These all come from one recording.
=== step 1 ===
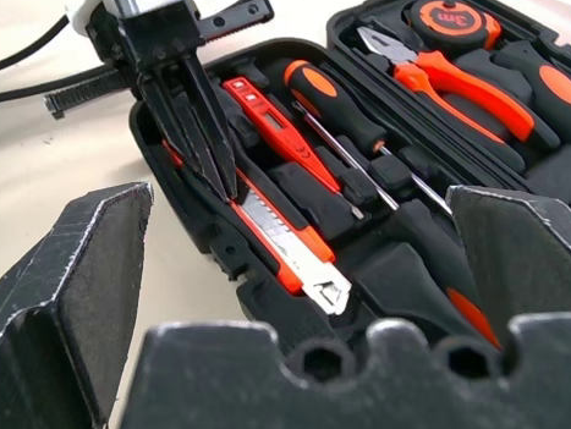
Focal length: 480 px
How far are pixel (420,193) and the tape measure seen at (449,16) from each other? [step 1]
~0.164 meters

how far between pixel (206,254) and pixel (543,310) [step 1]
Approximately 0.199 meters.

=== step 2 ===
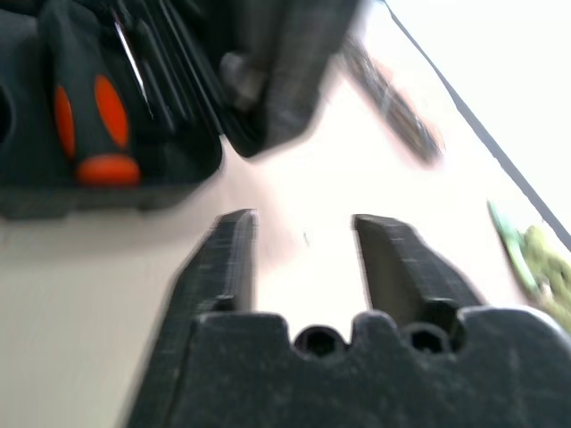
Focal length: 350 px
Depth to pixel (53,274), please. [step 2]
Around 0.125 meters.

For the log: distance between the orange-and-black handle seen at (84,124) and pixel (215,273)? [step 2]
I'd say 0.100 meters.

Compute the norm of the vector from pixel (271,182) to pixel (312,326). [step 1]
Roughly 0.078 meters.

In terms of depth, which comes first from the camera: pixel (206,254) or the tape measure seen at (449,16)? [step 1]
Should be pixel (206,254).

